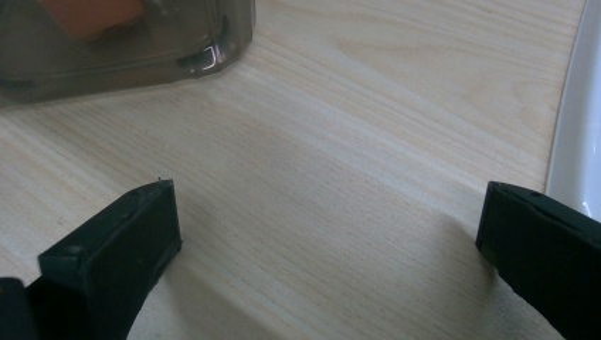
> How far into the scene is the spot at (486,308), counting from the camera?
approximately 90 millimeters
> Can you tell how far the spot at (158,78) is from the camera?
approximately 128 millimeters
> Is the spot at (458,81) at a shallower depth than the spot at (403,206)? Yes or no?
no
> What's the as-the-crow-flies distance from the spot at (158,78) to the spot at (318,149)?
approximately 74 millimeters
> For this image, determine the depth of the spot at (302,126).
approximately 119 millimeters
> Estimate how far the spot at (411,214) lies from the spot at (403,206) in the physical scene.
approximately 4 millimeters
> So how far is the spot at (458,81) from the spot at (486,308)?
approximately 88 millimeters
